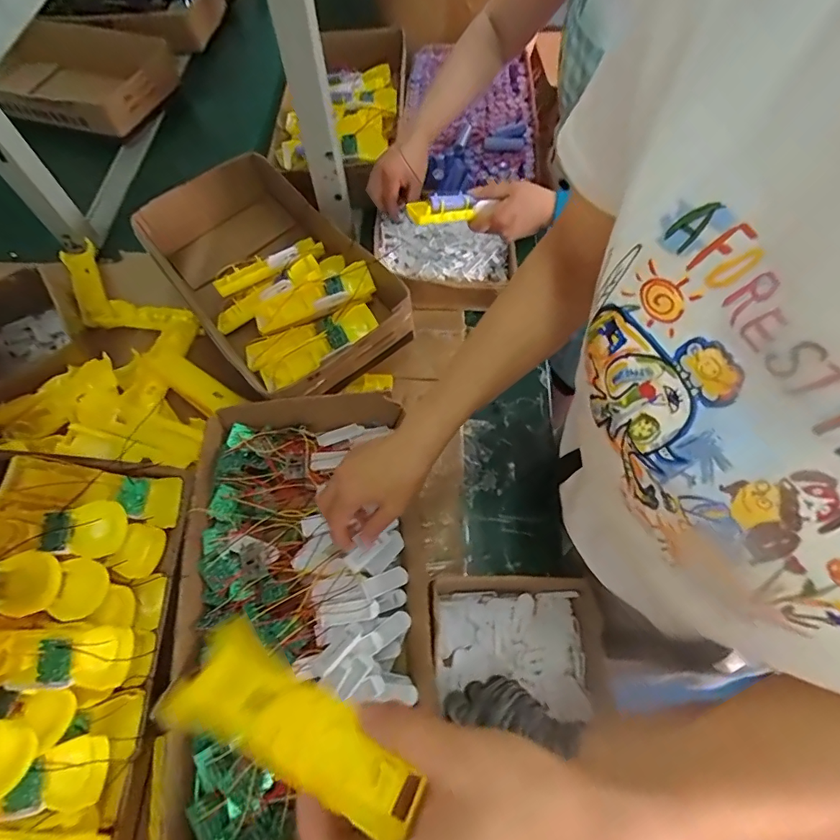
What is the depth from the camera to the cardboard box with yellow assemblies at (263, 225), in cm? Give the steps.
Edges: (202, 174), (353, 379)
Physical size parallel to the image plane ≈ 37.1 cm
Size in pixels = √((353 − 202)² + (379 − 174)²) = 255 px
Focal length ≈ 480 px
Depth = focal length × physical size ÷ size in pixels = 480 × 37.1 ÷ 255 = 69.8 cm
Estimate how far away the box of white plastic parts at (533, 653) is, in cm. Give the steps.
Edges: (432, 654), (605, 654)
Physical size parallel to the image plane ≈ 18.0 cm
Size in pixels = 605 − 432 = 173 px
Depth = focal length × physical size ÷ size in pixels = 480 × 18.0 ÷ 173 = 49.9 cm
